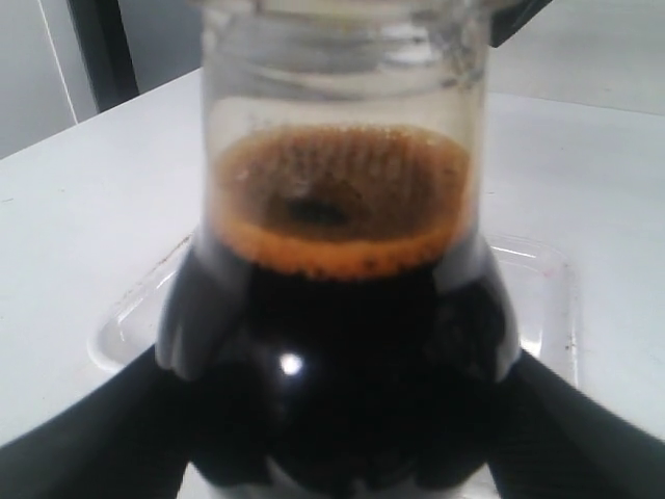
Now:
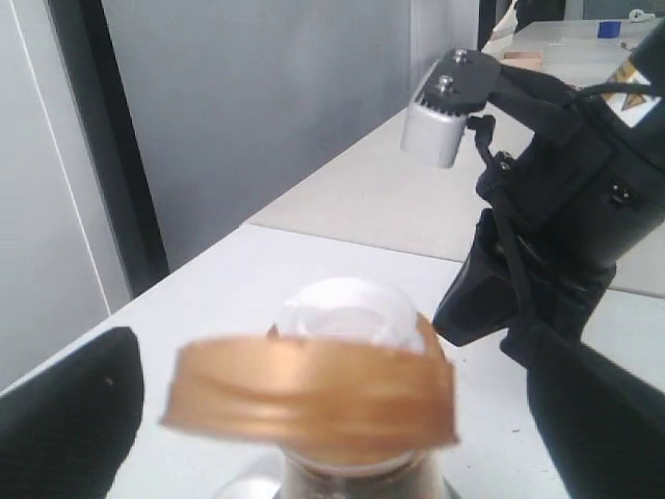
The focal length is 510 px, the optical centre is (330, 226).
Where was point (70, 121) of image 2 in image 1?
out of view
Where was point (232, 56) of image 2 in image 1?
out of view
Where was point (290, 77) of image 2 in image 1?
out of view
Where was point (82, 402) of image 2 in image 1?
on the gripper
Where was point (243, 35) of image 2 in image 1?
out of view
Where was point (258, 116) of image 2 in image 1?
out of view
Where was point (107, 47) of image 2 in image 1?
out of view
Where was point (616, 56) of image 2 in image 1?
out of view
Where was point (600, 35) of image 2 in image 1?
out of view
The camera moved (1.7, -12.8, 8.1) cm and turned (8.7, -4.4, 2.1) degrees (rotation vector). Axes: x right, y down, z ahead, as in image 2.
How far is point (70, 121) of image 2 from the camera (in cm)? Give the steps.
In image 1: out of view, so can't triangulate
Depth by eye ≈ 85.5 cm
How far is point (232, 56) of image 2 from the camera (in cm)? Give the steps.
In image 1: out of view, so can't triangulate
Depth by eye ≈ 107.7 cm
